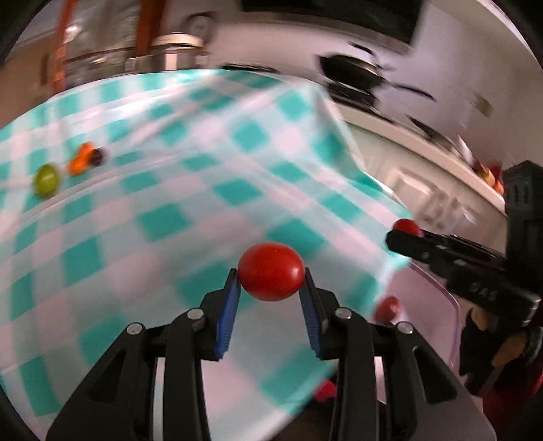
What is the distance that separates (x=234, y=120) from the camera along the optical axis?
373mm

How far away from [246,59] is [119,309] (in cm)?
132.3

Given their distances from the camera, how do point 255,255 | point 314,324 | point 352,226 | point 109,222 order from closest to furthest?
point 314,324
point 255,255
point 109,222
point 352,226

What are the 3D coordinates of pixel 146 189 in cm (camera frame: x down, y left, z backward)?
(-5.0, 18.0, -26.5)

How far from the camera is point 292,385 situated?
0.404 ft

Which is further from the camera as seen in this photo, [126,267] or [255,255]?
[126,267]

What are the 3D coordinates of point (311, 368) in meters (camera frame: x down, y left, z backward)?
(0.116, -0.033, -0.135)

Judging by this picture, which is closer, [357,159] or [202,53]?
[357,159]

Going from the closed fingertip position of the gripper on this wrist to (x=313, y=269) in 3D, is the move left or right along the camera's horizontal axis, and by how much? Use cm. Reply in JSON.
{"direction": "right", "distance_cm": 4.6}

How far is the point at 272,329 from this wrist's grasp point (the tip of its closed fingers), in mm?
59

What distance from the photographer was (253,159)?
0.375 m

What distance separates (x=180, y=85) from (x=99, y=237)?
0.460 metres

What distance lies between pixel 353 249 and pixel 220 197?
0.187m

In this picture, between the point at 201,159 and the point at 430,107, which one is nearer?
the point at 201,159

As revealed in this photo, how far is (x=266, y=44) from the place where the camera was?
861 mm

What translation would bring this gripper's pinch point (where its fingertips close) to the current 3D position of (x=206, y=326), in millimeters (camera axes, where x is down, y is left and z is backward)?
(5, 24, 60)

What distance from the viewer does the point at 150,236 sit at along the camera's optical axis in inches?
8.03

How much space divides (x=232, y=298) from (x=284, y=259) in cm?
3.3

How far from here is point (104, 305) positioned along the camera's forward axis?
0.437ft

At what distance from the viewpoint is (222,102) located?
0.382 metres

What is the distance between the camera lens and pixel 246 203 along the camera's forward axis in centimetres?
27.6

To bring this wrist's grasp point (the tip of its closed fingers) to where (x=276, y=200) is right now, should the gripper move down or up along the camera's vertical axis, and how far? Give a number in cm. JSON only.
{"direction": "up", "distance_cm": 6.7}

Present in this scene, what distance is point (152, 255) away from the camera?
186 millimetres

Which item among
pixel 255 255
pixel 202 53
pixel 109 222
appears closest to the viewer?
pixel 255 255

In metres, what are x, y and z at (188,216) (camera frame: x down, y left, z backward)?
(-0.009, 0.098, -0.239)

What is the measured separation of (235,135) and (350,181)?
240mm

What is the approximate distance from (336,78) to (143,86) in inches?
25.95
